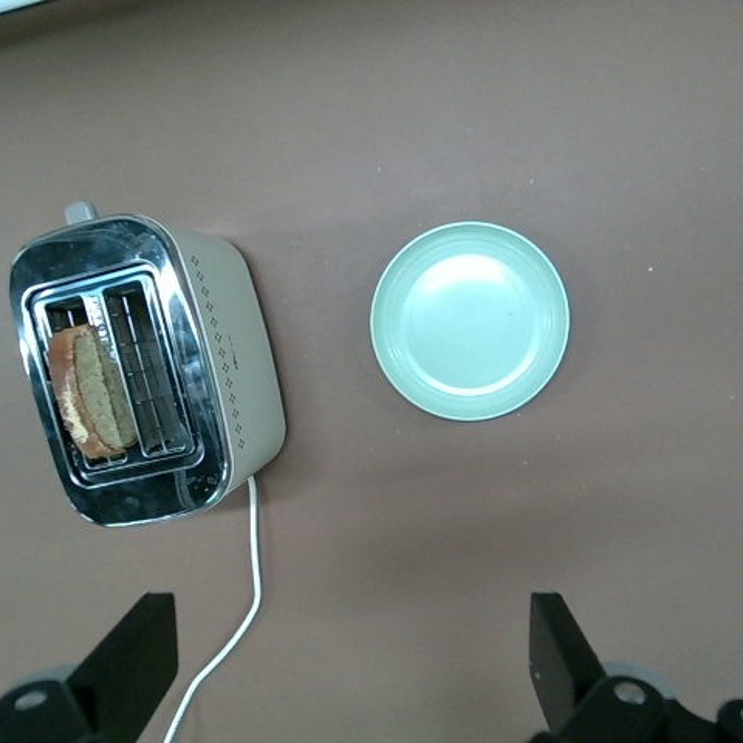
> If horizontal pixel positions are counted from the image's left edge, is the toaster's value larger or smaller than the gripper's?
smaller
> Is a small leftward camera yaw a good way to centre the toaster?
yes
